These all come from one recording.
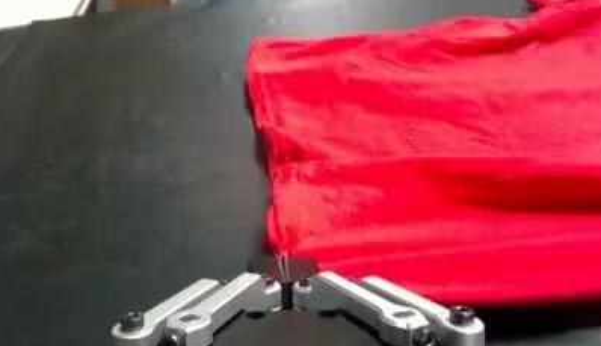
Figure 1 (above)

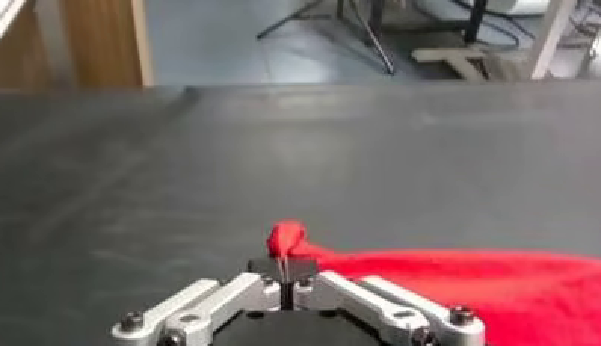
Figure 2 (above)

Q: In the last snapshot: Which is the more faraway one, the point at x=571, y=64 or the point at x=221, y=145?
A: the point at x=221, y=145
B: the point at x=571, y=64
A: B
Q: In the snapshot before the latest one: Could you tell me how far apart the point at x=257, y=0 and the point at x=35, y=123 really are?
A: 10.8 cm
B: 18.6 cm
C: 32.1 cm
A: C
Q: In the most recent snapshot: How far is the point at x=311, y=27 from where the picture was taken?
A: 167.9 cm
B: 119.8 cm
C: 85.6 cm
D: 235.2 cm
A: D
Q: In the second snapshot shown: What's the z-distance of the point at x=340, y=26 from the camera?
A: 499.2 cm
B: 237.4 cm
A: B
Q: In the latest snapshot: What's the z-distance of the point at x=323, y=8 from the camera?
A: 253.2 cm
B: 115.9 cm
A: A
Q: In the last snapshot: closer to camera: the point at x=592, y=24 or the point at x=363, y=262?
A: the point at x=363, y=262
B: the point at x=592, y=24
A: A
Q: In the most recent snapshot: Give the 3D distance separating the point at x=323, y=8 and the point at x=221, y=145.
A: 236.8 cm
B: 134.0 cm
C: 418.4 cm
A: A
